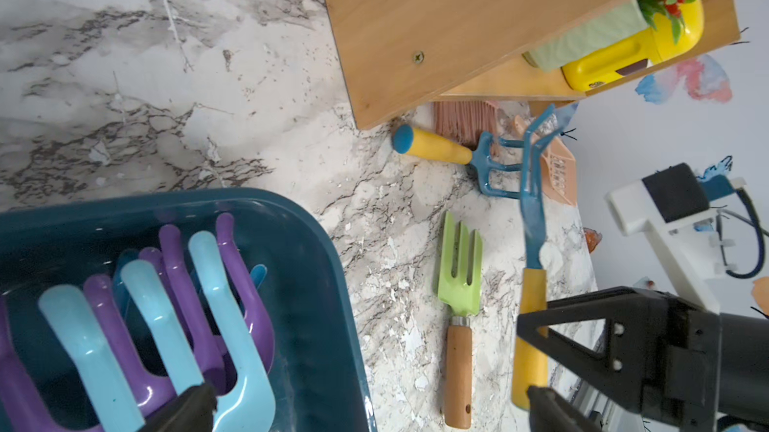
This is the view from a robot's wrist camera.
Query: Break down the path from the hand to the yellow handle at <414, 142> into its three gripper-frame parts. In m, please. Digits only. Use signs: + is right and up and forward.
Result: (0.041, 0.010, 0.227)
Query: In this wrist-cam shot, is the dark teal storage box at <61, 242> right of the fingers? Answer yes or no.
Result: No
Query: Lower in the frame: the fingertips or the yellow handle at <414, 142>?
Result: The fingertips
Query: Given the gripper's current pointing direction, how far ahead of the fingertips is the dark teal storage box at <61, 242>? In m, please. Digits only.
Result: 0.046
